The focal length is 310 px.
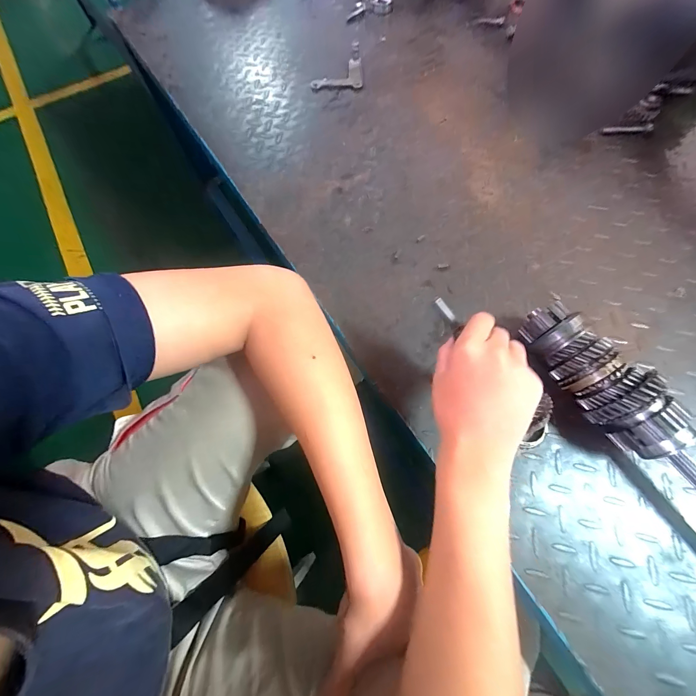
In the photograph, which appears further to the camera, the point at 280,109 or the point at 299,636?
the point at 280,109

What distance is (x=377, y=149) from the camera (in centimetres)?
53.9

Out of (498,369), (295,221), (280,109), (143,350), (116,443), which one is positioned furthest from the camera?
(280,109)

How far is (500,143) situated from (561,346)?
422mm

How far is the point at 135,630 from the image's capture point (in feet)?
0.714

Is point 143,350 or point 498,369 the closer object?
point 143,350

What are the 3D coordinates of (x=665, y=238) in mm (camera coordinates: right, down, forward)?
(456, -157, 442)

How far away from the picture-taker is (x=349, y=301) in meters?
0.424

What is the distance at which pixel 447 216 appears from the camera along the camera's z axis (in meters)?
0.475

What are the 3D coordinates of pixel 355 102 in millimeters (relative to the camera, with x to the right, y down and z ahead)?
(14, -471, 590)

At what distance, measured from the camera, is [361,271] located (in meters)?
0.441

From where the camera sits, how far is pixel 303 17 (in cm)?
72.3

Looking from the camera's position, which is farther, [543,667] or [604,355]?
[543,667]

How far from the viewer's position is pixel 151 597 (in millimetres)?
234

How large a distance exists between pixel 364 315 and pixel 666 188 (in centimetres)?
50.7

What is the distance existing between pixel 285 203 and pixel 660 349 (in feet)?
1.826

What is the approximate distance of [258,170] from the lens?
1.719ft

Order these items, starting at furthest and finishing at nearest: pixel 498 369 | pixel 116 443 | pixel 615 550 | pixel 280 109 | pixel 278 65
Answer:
pixel 278 65 > pixel 280 109 > pixel 116 443 > pixel 615 550 > pixel 498 369

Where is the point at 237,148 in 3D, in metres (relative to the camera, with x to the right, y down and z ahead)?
(-0.197, -0.357, 0.549)

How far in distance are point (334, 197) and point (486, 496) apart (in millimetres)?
462

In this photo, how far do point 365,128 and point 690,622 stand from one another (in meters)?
0.763

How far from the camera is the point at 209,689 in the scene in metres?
0.303

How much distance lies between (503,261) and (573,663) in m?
0.756
